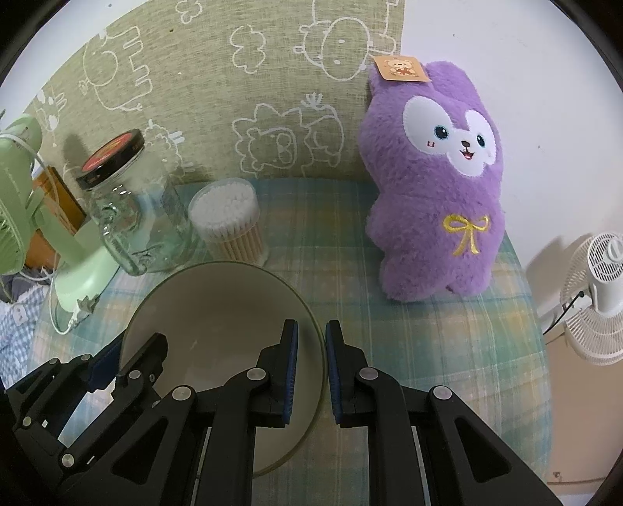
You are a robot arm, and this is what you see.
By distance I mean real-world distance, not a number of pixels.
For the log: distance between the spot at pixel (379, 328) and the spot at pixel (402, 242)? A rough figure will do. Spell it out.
seven centimetres
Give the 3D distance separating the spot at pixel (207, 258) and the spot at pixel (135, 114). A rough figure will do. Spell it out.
twenty-two centimetres
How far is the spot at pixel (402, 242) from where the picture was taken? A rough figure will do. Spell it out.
seventeen centimetres
